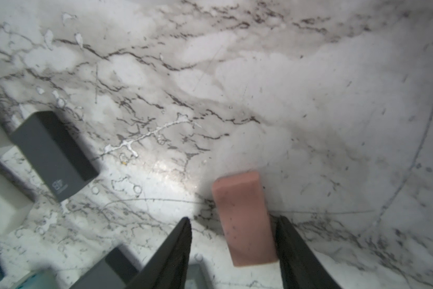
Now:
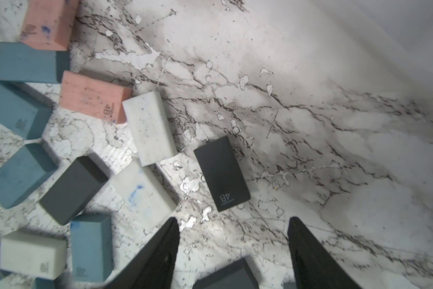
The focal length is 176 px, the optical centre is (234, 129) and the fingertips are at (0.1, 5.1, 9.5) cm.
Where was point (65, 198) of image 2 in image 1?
out of view
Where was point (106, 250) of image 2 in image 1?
out of view
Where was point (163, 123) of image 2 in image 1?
out of view
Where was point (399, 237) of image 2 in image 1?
[286, 196]
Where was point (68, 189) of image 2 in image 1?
out of view
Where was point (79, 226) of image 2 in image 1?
out of view
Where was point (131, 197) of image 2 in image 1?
out of view
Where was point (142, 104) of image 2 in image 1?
out of view
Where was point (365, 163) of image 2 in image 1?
[218, 108]
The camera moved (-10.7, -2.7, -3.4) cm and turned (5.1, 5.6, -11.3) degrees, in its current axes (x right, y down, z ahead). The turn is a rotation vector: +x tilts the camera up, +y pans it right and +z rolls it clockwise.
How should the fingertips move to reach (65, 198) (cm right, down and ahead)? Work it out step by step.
Same point in image 1: out of view, so can't triangulate
Depth ≈ 12.7 cm
Right of the camera ≈ -12.2 cm
Down from the camera ≈ 4.7 cm
Offset = (right, down, depth) - fingertips = (-12.2, 4.7, 12.7) - (0.1, 5.1, 9.5) = (-12.3, -0.4, 3.2) cm
Between the fingers? no
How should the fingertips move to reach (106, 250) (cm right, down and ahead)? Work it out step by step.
Same point in image 1: out of view, so can't triangulate
Depth ≈ 13.2 cm
Right of the camera ≈ -9.6 cm
Down from the camera ≈ 8.5 cm
Offset = (right, down, depth) - fingertips = (-9.6, 8.5, 13.2) - (0.1, 5.1, 9.5) = (-9.7, 3.4, 3.7) cm
Between the fingers? no
